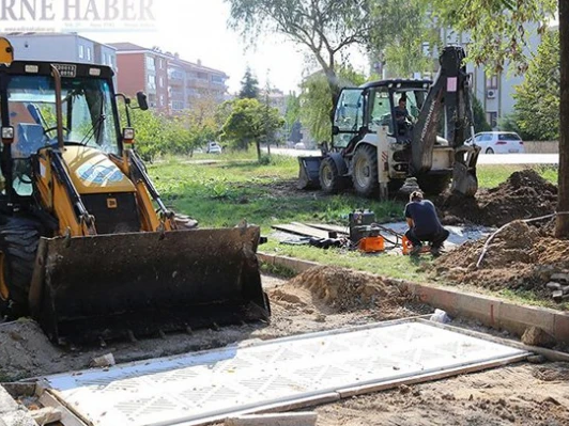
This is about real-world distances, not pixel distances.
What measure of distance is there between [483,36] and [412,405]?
278 inches

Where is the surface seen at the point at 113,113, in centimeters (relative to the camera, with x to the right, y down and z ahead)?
(-207, -121, 936)

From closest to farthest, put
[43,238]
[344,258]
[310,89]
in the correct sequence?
[43,238] → [344,258] → [310,89]

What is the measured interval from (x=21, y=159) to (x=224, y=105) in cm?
6695

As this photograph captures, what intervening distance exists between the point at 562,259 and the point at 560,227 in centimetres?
114

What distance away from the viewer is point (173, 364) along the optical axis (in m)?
6.50

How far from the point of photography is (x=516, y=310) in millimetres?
7604

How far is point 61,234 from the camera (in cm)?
790

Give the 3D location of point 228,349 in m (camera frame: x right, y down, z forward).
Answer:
(-0.51, 1.24, 6.97)

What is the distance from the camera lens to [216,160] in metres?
53.3

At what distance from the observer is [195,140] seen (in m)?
67.0

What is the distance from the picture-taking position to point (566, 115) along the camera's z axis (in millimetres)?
9134

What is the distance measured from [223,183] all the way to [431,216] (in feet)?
48.7

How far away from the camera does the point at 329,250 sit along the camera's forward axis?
11729 millimetres

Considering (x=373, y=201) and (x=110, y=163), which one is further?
(x=373, y=201)

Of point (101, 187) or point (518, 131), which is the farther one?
point (518, 131)

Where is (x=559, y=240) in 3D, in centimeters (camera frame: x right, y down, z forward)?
(328, 33, 919)

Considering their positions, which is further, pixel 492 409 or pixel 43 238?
pixel 43 238

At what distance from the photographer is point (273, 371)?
6328 mm

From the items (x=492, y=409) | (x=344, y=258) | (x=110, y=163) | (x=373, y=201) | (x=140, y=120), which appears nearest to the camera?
(x=492, y=409)

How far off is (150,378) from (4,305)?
2848mm

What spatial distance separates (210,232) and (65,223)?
1.46 m

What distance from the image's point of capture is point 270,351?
691 centimetres
